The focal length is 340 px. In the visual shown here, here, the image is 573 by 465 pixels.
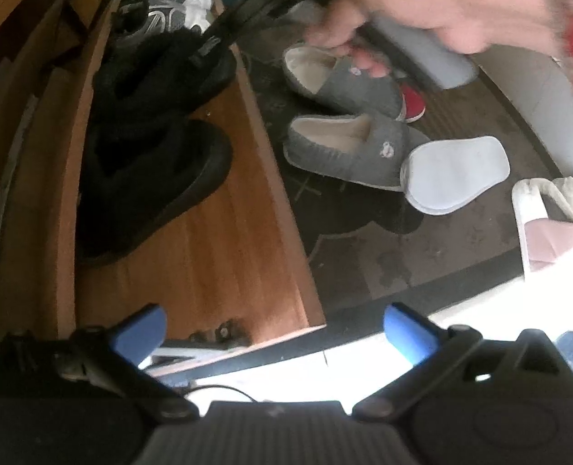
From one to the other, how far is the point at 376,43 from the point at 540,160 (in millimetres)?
594

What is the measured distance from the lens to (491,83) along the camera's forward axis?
658 mm

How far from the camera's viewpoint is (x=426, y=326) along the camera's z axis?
0.348ft

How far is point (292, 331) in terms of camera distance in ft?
0.721

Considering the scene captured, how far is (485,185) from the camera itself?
1.631ft

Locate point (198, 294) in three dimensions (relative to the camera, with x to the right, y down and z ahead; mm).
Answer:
(-71, 51, 265)

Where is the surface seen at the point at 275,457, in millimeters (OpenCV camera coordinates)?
(-2, 37, 47)

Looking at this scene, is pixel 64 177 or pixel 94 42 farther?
pixel 94 42

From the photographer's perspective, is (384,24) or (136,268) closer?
(384,24)

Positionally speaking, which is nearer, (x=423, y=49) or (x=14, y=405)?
(x=14, y=405)

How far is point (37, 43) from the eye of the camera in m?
0.312

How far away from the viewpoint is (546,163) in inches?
21.64

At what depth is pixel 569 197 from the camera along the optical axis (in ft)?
1.460

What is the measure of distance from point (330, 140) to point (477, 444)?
483 mm

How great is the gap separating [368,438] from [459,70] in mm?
224

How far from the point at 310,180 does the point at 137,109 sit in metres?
0.319

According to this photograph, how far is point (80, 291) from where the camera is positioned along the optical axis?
13.74 inches

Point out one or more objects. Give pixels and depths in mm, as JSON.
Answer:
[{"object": "wooden shelf board", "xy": [214, 260], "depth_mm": 268}, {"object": "white-and-pink slipper", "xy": [560, 224], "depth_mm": 401}, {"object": "white slipper sole-up", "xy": [455, 174], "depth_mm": 476}, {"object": "dark mat", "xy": [405, 260], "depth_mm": 474}]
